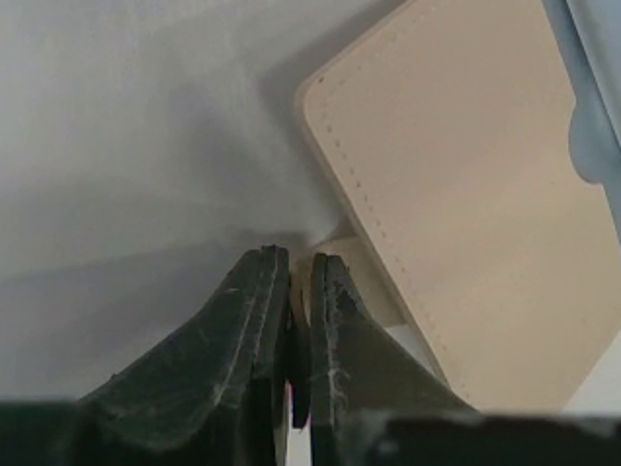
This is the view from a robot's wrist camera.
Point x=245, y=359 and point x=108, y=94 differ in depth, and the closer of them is point x=245, y=359.
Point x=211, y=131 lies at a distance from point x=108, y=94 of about 2.1 centimetres.
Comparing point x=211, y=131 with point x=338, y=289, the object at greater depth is point x=211, y=131.
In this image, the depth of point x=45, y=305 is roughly 15.5 centimetres.
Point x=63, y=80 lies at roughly 13.8 centimetres from the camera.
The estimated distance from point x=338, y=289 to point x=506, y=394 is 7.7 centimetres.
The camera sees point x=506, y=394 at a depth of 17.7 centimetres.
